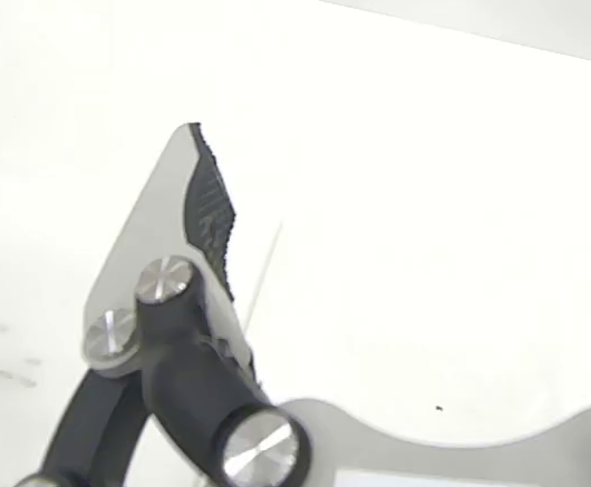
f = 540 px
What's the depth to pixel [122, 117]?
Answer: Somewhere near 0.410 m.
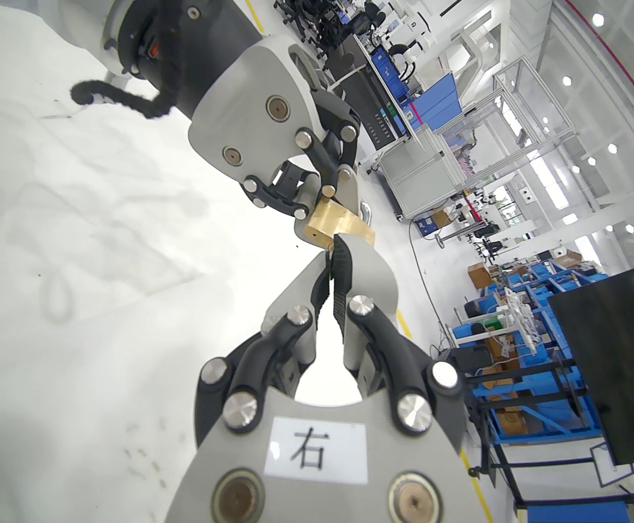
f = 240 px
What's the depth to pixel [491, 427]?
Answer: Somewhere near 2.061 m.
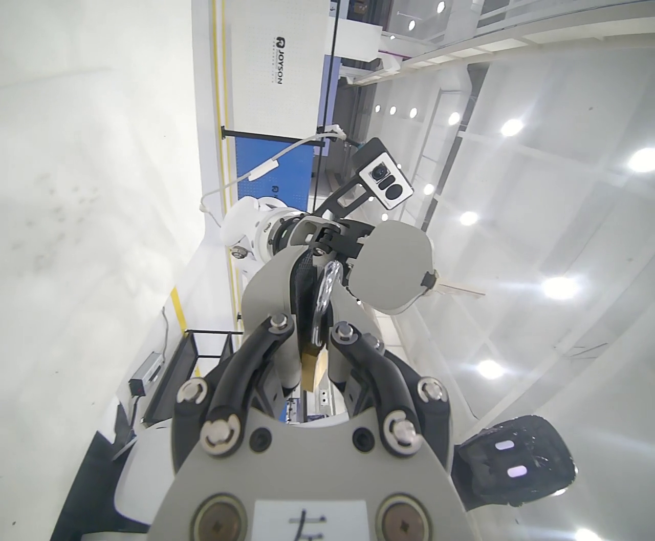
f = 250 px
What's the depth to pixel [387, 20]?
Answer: Somewhere near 8.777 m.
